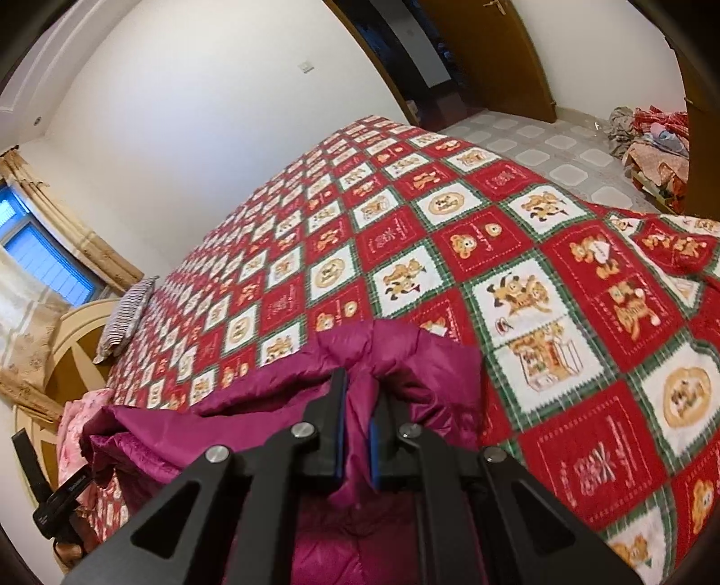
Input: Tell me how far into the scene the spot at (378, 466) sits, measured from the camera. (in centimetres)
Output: 7
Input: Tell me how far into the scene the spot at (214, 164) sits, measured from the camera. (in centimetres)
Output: 172
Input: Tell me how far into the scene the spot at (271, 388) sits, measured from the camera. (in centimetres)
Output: 27
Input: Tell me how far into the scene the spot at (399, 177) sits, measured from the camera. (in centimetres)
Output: 46
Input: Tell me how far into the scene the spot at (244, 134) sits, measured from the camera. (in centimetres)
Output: 165
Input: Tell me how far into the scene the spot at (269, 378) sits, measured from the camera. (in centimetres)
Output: 28
